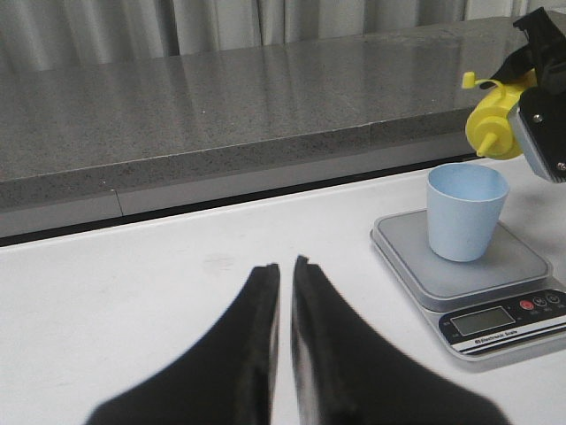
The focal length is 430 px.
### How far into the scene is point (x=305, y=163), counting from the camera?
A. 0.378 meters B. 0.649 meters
B.

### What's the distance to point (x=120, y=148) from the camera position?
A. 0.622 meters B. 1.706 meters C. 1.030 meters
A.

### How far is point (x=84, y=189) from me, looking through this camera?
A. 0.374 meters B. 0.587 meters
B.

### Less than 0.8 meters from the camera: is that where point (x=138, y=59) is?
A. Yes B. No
B.

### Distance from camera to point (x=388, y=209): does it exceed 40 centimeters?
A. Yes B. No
A.

